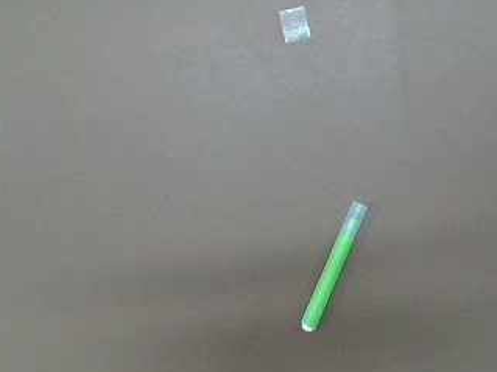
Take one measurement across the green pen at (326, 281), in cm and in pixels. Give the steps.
Actual span ~ 13.0 cm
Edge pixels: (306, 330), (360, 205)
Span in pixels = sqrt((360 - 306)**2 + (330 - 205)**2) = 136 px
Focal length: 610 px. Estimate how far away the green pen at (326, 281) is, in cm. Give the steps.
Distance = focal length * actual span / span in pixels = 610 * 13.0 / 136 = 58.3 cm
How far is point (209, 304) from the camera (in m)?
0.589
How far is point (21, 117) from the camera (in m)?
0.583
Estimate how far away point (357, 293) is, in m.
0.579
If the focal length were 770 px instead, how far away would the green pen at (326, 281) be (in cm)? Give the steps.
Distance = focal length * actual span / span in pixels = 770 * 13.0 / 136 = 73.6 cm
